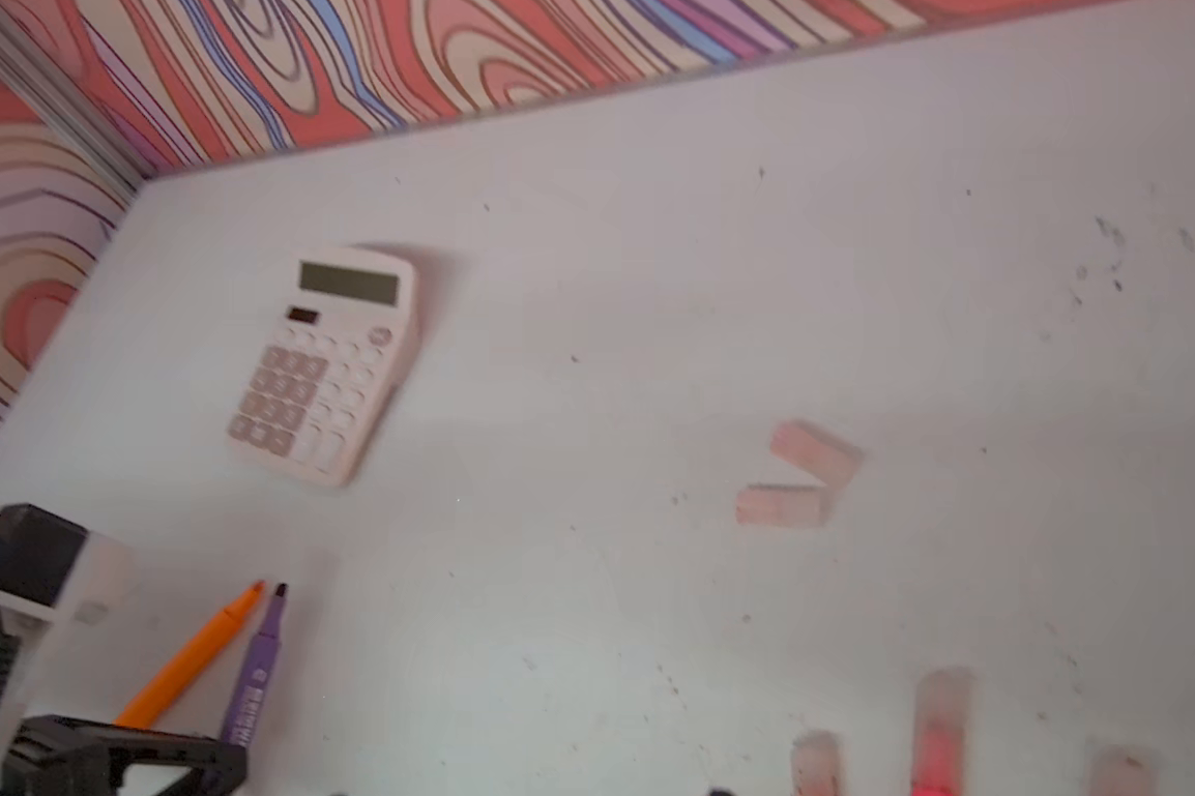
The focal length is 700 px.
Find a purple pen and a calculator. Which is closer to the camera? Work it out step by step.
Purple pen: at (261, 655), depth: about 35.4 cm
Calculator: at (338, 353), depth: about 45.8 cm
Compare the depths: 35.4 < 45.8
Answer: purple pen
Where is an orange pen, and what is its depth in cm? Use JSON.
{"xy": [172, 681], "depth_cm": 40.1}
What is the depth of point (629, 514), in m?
0.35
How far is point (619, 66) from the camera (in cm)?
53.7
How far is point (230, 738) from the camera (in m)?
0.33
